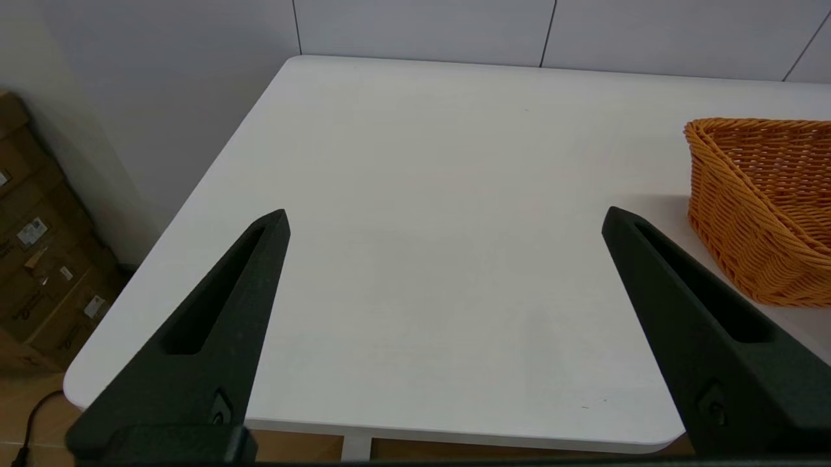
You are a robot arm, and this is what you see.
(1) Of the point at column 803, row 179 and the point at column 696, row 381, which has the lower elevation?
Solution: The point at column 803, row 179
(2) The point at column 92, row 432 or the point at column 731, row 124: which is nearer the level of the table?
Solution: The point at column 731, row 124
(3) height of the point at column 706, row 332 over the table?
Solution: Around 207 millimetres
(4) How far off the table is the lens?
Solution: Around 272 millimetres
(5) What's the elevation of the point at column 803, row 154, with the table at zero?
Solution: Around 63 millimetres
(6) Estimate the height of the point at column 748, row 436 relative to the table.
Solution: Around 203 millimetres
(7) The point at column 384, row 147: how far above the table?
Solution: Around 0 millimetres
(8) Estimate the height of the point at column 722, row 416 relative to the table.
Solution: Around 199 millimetres
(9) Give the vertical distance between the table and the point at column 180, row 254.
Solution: Around 0 millimetres
